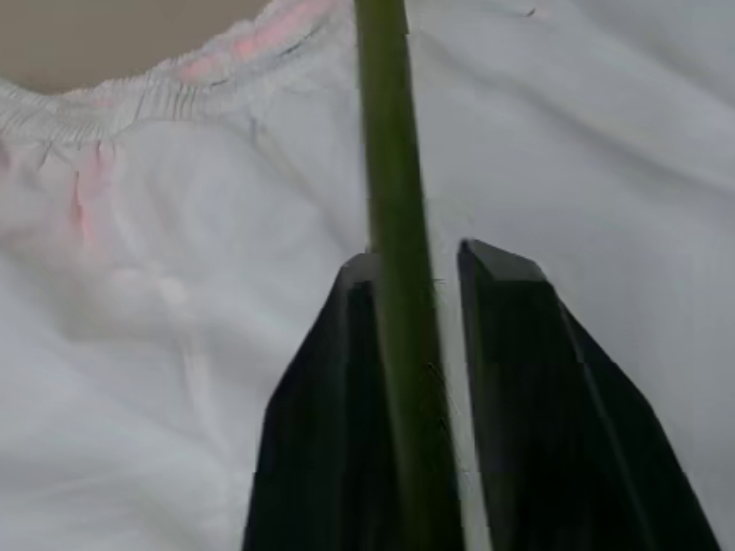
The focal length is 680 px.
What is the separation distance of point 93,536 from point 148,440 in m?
0.030

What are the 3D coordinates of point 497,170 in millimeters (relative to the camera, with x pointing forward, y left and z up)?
(205, -39, 32)

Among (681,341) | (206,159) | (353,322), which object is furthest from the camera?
(206,159)

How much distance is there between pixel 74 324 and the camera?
233 millimetres

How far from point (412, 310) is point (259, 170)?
6.06 inches

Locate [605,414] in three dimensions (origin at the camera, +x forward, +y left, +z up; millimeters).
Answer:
(68, -23, -14)

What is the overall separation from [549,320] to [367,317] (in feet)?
0.065

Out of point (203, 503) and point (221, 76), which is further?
point (221, 76)

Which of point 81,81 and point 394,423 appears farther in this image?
point 81,81

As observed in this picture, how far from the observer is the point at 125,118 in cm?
26.2

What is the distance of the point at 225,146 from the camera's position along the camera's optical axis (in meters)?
0.235

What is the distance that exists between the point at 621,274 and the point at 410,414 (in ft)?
0.406

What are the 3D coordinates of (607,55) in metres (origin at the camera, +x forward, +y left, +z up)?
(0.203, -0.073, 0.067)

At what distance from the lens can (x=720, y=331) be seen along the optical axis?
173 mm

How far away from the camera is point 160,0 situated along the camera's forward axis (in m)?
0.297

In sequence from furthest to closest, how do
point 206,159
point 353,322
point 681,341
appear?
point 206,159, point 681,341, point 353,322

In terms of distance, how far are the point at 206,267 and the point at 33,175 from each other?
3.38 inches

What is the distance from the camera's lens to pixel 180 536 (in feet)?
0.620

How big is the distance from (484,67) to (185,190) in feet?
0.361

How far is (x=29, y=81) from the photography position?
0.301 meters

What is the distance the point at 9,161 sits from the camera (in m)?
0.255

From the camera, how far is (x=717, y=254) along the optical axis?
17.9 cm

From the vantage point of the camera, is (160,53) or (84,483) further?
(160,53)
